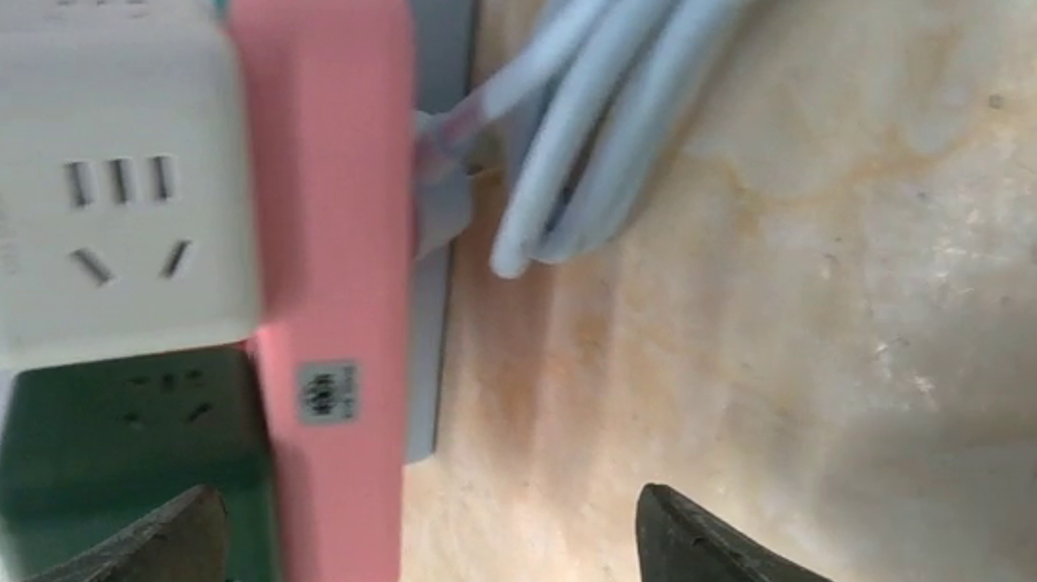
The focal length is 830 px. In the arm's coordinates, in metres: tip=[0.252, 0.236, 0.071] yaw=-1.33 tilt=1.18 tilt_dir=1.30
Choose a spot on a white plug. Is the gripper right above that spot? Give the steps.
White plug: pixel (41, 109)
Where the gripper would land: (697, 437)
Error right in the picture ~ -0.023 m
Error up in the picture ~ 0.067 m
Picture right, in the arm's axes = (cos(yaw), sin(yaw)) = (cos(-1.33), sin(-1.33)) = (0.238, -0.971)
Picture up, in the arm's axes = (-sin(yaw), cos(yaw)) = (0.971, 0.238)
Move = error right * picture right + error up * picture up = -0.023 * (0.238, -0.971) + 0.067 * (0.971, 0.238) = (0.060, 0.038) m
Goal = tip + move = (0.252, 0.236) + (0.060, 0.038) = (0.312, 0.274) m
Distance to move = sqrt(0.060**2 + 0.038**2) = 0.071 m
Lined up (within 0.02 m)? 0.071 >= 0.02, so no
